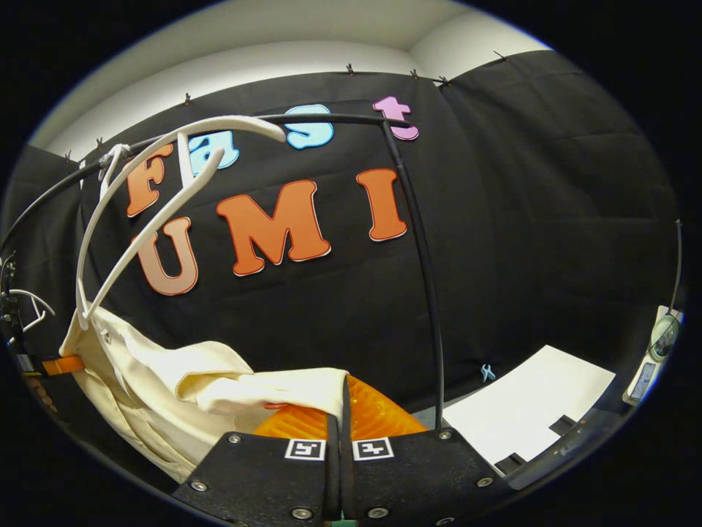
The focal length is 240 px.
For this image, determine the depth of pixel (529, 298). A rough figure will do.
Seen from the camera, pixel (529, 298) lies at a depth of 1.04 meters.
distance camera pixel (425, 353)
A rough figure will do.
Pixel (425, 353) lies at roughly 0.99 meters from the camera.
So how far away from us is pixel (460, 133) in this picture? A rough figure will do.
Pixel (460, 133) is at a depth of 0.91 meters.
